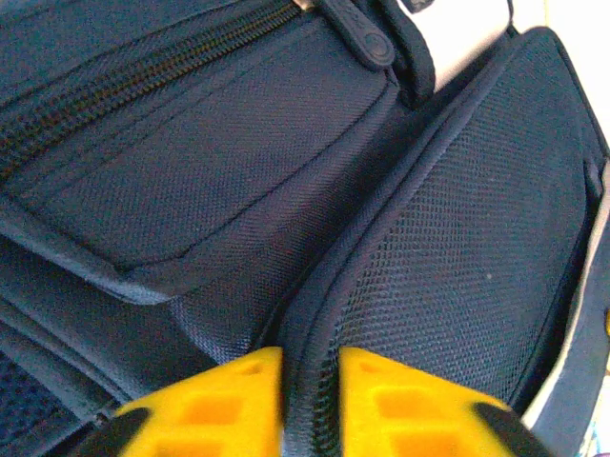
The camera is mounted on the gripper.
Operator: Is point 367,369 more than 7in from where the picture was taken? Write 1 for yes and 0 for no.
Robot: 0
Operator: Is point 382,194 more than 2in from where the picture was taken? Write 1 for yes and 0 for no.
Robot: 1
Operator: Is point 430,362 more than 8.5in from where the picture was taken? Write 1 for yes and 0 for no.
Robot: 0
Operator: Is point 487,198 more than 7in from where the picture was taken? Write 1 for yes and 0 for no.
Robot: 0
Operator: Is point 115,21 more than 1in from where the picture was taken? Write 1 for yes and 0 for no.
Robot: 1
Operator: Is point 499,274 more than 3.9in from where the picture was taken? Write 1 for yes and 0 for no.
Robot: 1
